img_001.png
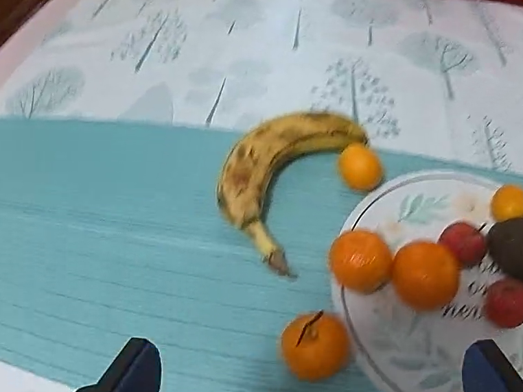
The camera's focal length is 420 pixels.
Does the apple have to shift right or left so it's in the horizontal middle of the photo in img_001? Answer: left
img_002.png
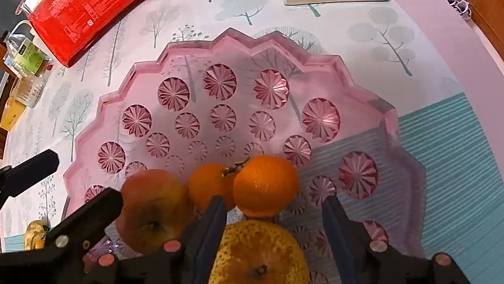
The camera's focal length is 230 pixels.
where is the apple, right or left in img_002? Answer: left
